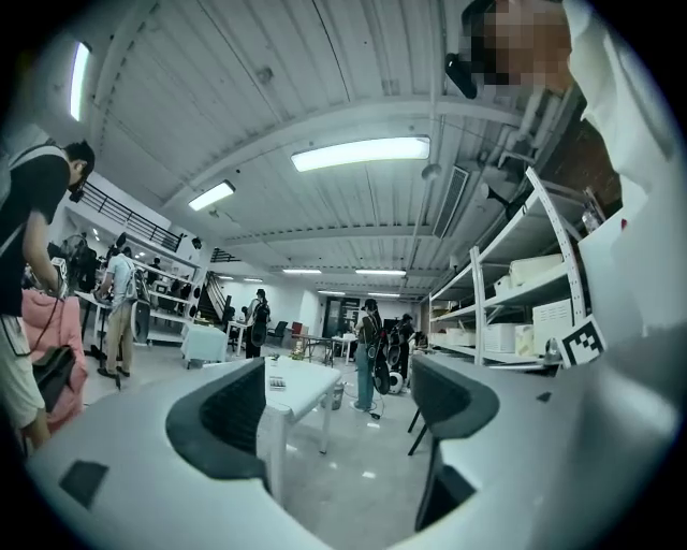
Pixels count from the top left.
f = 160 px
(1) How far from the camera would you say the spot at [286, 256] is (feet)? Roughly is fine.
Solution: 16 ft
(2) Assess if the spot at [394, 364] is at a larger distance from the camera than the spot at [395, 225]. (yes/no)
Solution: Yes
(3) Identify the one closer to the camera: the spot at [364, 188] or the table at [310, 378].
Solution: The table at [310, 378]
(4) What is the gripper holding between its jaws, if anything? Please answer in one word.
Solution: Nothing
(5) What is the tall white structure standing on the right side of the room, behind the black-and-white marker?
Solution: A shelving unit
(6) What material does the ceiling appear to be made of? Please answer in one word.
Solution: Metal
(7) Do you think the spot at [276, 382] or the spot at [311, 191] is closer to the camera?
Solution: The spot at [276, 382]
